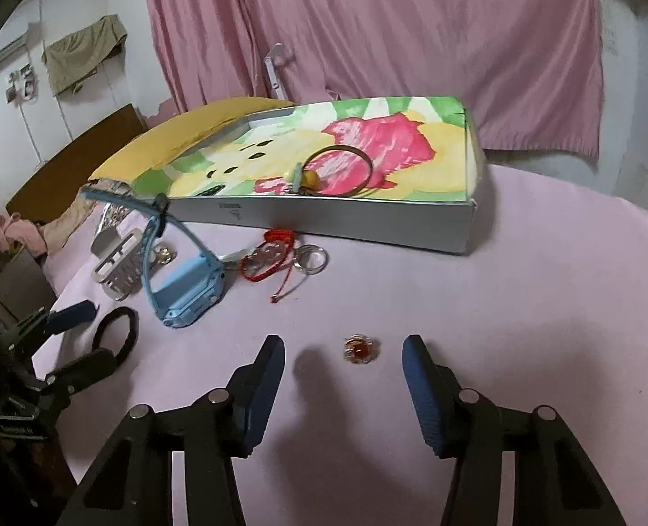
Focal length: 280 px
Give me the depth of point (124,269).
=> Estimated at 188mm.
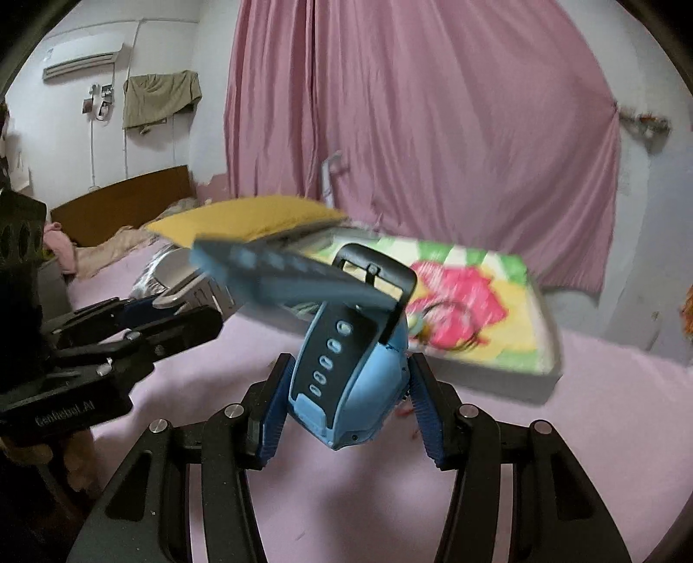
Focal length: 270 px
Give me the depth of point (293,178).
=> Estimated at 1535mm.
